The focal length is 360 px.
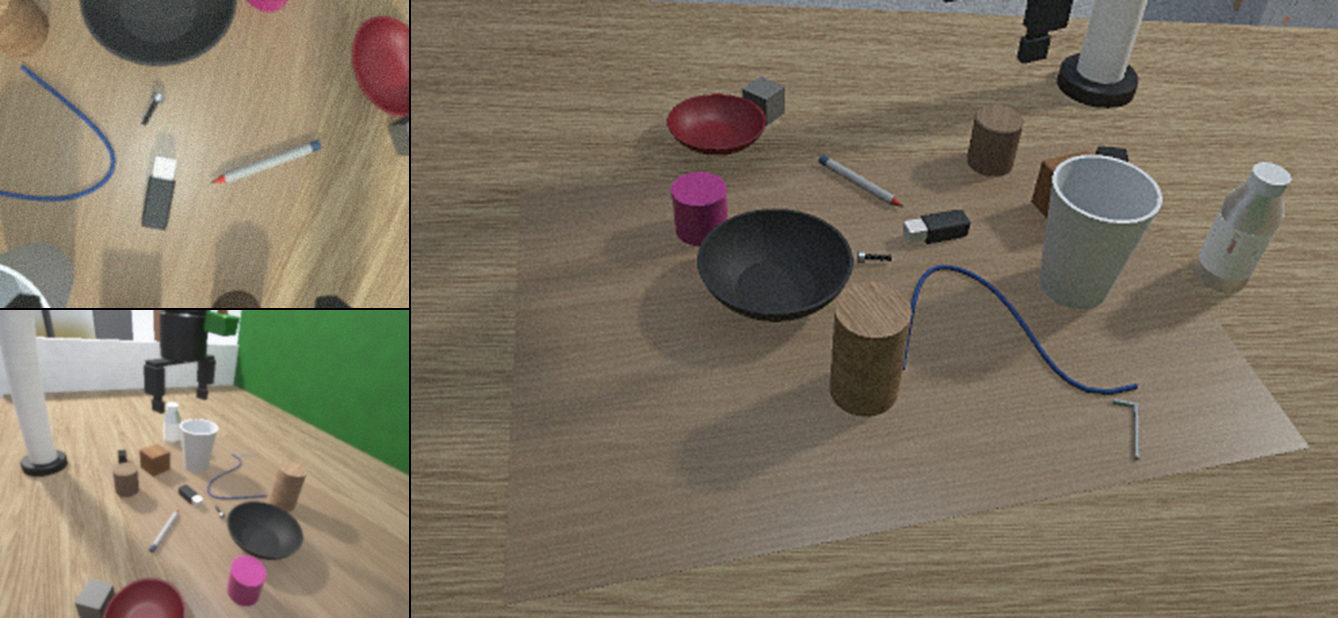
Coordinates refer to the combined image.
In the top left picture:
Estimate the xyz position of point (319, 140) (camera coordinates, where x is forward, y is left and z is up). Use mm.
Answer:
(318, -105, 14)

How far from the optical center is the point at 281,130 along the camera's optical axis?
0.313 m

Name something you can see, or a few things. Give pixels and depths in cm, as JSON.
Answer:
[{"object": "pen", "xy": [268, 162], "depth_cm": 30.2}, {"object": "bolt", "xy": [152, 107], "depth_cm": 29.2}, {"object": "plug", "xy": [159, 195], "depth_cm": 28.2}, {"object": "cup", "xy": [1, 286], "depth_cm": 25.6}]

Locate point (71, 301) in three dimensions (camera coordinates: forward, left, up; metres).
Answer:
(0.291, 0.119, -0.133)

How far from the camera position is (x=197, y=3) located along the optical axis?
0.982 feet

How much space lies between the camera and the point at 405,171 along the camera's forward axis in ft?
1.084

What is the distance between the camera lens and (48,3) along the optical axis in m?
0.288

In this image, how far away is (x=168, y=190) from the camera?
28.2 cm

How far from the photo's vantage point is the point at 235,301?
11.15 inches

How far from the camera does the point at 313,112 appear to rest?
0.317m

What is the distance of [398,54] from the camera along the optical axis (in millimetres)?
324
